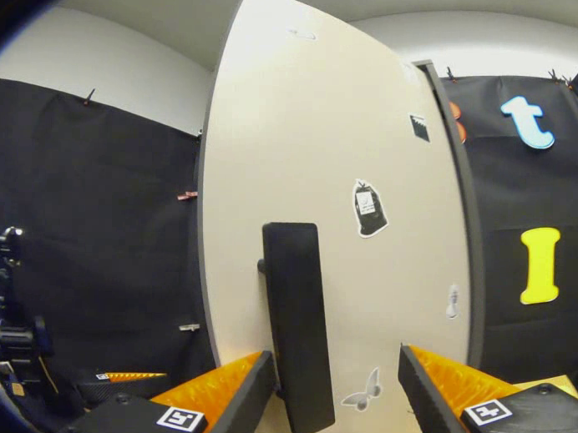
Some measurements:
Question: Tell me the distance from the camera to the point at column 509, row 259.
Answer: approx. 609 millimetres

Question: Tell me the distance from the camera to the point at column 451, row 52.
Answer: approx. 817 millimetres

Question: Tell me the distance from the camera to the point at column 455, row 411.
Answer: approx. 55 millimetres

Question: Tell me the distance from the camera to the point at column 485, row 71.
Answer: approx. 720 millimetres

